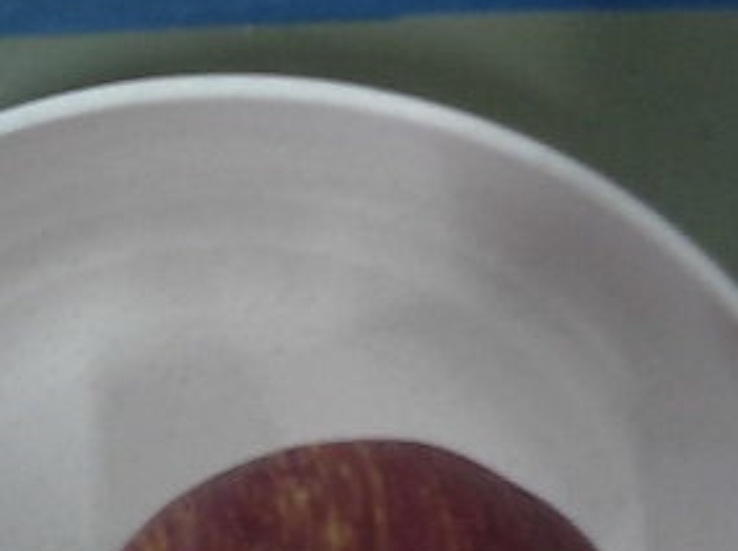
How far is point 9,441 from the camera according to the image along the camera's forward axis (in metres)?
0.19

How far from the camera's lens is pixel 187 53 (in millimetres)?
182

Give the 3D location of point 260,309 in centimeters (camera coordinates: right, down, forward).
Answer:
(-1.7, 0.5, 18.8)

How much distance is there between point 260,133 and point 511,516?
0.06 metres

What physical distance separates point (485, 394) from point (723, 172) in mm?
52

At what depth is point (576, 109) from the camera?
7.49 inches

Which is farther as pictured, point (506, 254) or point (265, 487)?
point (506, 254)

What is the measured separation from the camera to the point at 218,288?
0.19 meters

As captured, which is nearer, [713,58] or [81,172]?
[81,172]

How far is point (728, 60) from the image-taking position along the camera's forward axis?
0.19 m

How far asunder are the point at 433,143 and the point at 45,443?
0.08 metres

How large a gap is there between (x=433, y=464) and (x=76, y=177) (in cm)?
6.6

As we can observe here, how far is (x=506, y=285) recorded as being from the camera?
0.609 ft

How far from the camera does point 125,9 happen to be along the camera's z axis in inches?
7.07

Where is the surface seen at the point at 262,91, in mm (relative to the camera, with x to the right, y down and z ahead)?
(-14, -25, 159)

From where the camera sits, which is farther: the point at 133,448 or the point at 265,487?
the point at 133,448

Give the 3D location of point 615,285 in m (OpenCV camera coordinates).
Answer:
(0.035, 0.001, 0.178)

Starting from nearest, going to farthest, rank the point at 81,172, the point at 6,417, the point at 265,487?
the point at 265,487
the point at 81,172
the point at 6,417

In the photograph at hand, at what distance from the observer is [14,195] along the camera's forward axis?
16.8 cm

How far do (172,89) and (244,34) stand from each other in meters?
0.03

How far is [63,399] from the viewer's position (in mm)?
189

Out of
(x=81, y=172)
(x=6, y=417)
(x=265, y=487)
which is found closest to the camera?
(x=265, y=487)

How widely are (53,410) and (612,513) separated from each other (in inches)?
3.60
